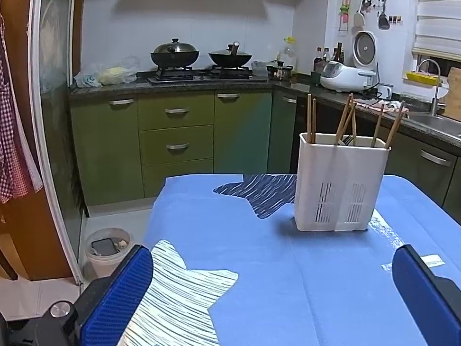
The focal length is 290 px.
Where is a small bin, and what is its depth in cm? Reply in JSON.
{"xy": [109, 249], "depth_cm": 116.2}
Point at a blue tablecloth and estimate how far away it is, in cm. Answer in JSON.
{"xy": [275, 313], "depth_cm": 32.2}
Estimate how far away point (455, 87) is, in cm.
128.9
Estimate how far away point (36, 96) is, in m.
0.77
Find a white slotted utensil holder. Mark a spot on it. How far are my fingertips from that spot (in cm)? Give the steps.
Where the fingertips would meet: at (271, 243), depth ≈ 13.1 cm
White slotted utensil holder: at (339, 184), depth ≈ 45.7 cm
Forward = object depth - fingertip depth = 45.7 - 13.1 = 32.6 cm
Right of the fingertips ≈ 10.8 cm
Down from the fingertips ≈ -0.8 cm
Total distance = √(forward² + right² + down²) = √(32.6² + 10.8² + (-0.8)²) = 34.4 cm
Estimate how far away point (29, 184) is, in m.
0.84
